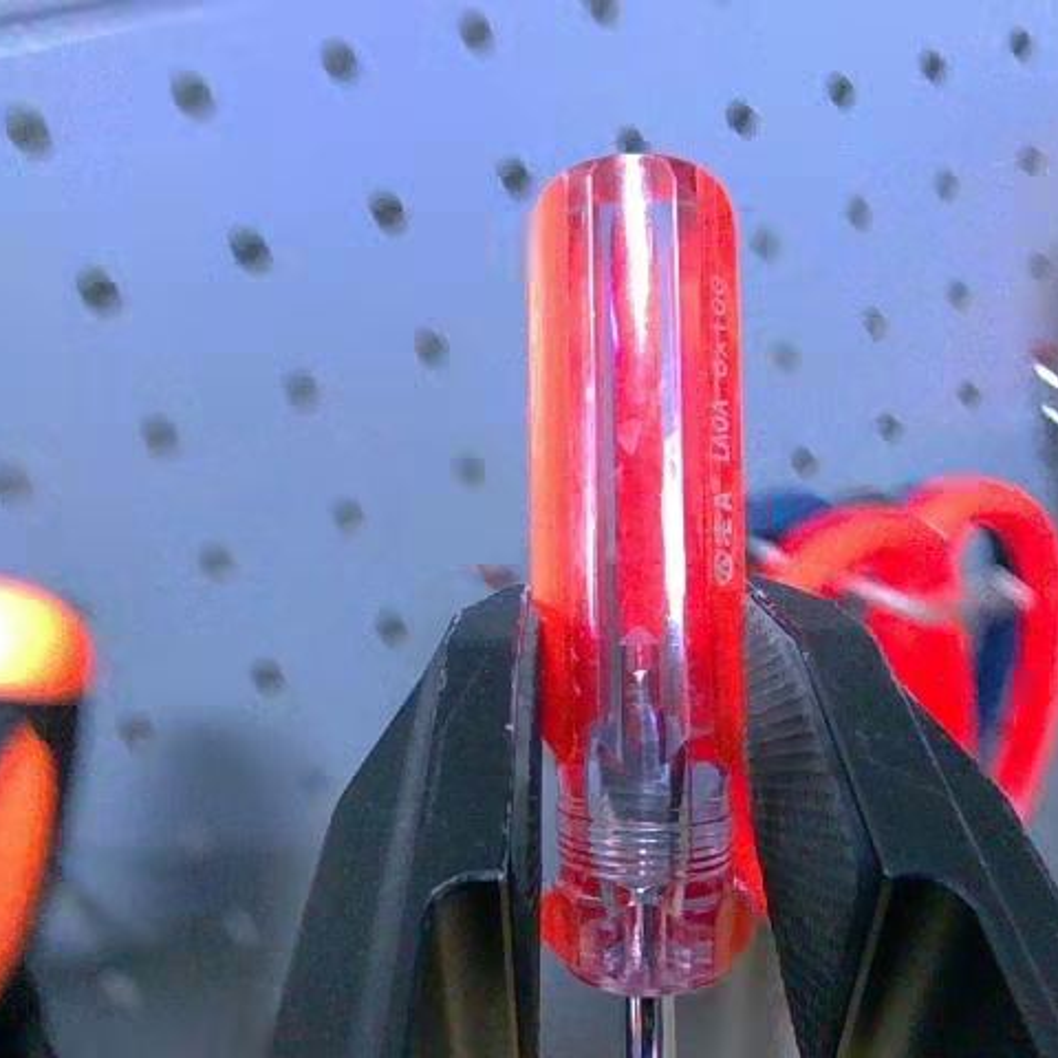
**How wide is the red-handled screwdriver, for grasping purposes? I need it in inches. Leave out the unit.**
0.9

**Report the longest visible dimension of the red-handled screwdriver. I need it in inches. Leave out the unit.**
3.6

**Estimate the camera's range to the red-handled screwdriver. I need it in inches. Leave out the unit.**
3.6

